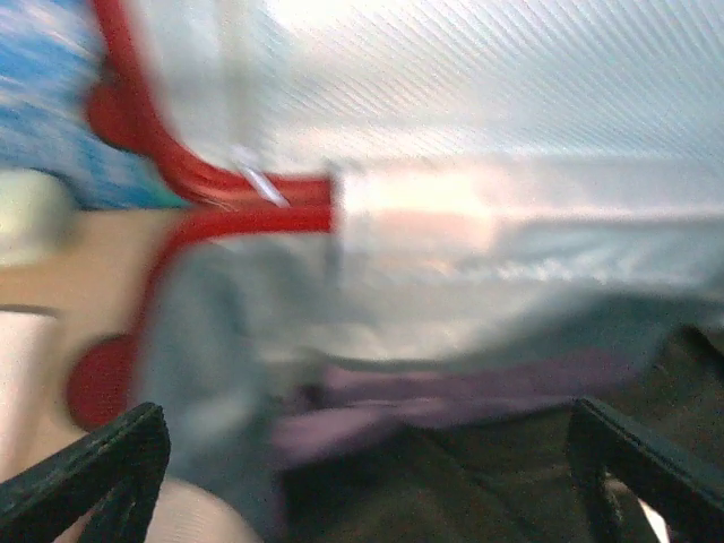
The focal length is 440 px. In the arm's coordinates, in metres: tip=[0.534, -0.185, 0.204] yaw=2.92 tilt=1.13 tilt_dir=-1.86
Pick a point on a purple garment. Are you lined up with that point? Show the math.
Purple garment: at (451, 395)
Spot straight below the gripper: (332, 507)
Offset right in the picture ≈ 0.069 m
Offset up in the picture ≈ 0.067 m
Picture right, in the arm's axes = (cos(yaw), sin(yaw)) = (cos(2.92), sin(2.92)) = (-0.976, 0.220)
Picture up, in the arm's axes = (-sin(yaw), cos(yaw)) = (-0.220, -0.976)
Move = offset right × picture right + offset up × picture up = 0.069 × (-0.976, 0.220) + 0.067 × (-0.220, -0.976) = (-0.082, -0.050) m
Target = tip + move = (0.534, -0.185) + (-0.082, -0.050) = (0.452, -0.235) m
Distance to move = √((-0.082)² + (-0.050)²) = 0.096 m
Lined up (within 0.02 m)? 0.096 ≥ 0.02, so no
